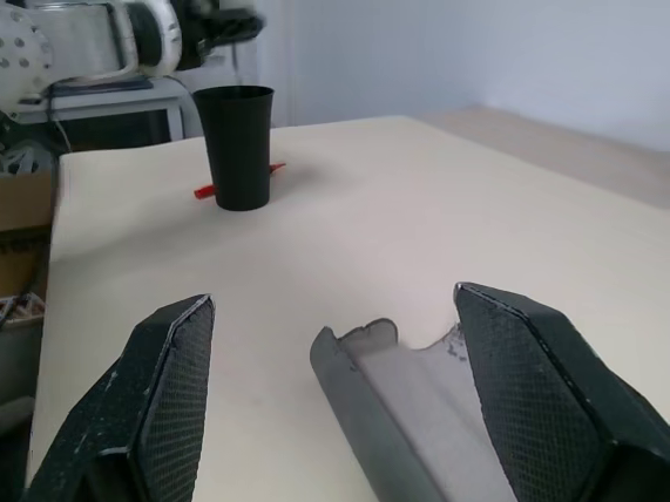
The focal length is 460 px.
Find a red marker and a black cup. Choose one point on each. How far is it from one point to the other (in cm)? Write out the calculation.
Red marker: at (204, 192), depth ~ 51.9 cm
Black cup: at (238, 163), depth ~ 44.1 cm
Offset in the image plane ~ 4.9 cm
Depth offset = 51.9 - 44.1 = 7.8 cm
Distance = sqrt(offset in the image plane**2 + depth offset**2) = sqrt(4.9**2 + 7.8**2) = 9.2 cm
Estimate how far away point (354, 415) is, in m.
0.231
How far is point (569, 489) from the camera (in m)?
0.063
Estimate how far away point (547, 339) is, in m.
0.070
